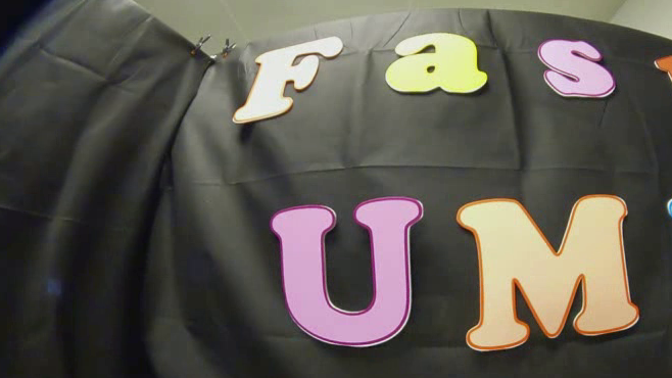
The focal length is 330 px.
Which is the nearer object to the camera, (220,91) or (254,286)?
(254,286)

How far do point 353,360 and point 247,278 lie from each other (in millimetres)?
296

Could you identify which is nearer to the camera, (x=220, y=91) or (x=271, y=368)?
(x=271, y=368)

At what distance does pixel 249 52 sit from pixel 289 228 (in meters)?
0.733

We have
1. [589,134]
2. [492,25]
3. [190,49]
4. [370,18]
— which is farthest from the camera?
[190,49]

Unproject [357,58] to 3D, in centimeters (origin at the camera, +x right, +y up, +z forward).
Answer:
(3.5, 38.3, 78.1)

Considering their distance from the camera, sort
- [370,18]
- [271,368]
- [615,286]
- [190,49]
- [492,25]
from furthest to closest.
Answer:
[190,49]
[370,18]
[492,25]
[271,368]
[615,286]

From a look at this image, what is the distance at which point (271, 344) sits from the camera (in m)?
0.598

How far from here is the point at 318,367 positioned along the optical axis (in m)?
0.550

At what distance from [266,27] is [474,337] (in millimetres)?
1286

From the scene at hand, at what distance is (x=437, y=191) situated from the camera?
1.884ft

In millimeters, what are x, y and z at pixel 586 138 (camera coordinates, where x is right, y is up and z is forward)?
(480, 147, 507)

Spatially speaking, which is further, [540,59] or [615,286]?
[540,59]

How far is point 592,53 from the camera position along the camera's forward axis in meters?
0.595

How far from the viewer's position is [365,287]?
55.9cm

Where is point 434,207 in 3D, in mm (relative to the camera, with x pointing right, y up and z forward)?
(176, -36, 565)

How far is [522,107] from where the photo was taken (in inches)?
23.30

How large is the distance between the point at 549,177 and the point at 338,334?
0.521 meters

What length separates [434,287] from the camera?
51.0cm

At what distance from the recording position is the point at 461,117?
618 millimetres

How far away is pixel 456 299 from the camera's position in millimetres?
489

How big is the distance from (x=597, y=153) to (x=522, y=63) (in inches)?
12.16

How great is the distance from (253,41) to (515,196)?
3.271ft
